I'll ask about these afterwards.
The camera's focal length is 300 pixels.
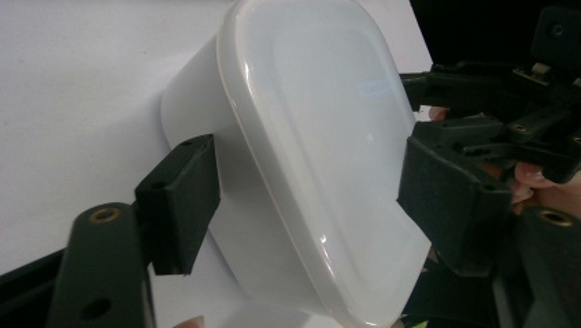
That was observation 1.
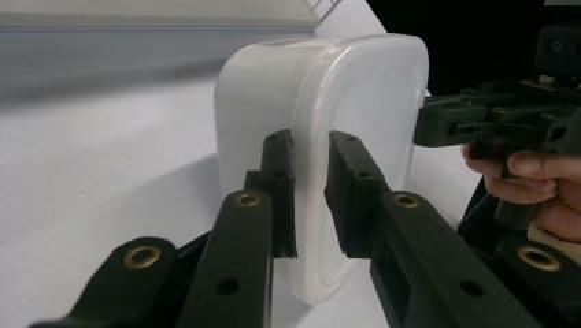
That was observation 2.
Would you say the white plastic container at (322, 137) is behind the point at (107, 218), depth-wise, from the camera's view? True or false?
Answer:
false
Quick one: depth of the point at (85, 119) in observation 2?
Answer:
15.8 centimetres
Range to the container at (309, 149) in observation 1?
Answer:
9.4 centimetres
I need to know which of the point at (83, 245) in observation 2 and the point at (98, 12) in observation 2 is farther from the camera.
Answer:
the point at (98, 12) in observation 2
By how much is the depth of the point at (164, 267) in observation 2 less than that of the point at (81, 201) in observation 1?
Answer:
4.5 centimetres
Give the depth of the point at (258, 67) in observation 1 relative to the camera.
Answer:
8.5 centimetres
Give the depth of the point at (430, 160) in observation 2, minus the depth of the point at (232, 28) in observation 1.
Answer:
32.0 centimetres
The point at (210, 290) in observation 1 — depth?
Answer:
12.7 centimetres
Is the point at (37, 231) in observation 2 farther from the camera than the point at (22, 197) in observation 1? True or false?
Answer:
true
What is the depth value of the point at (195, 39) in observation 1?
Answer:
15.1 centimetres
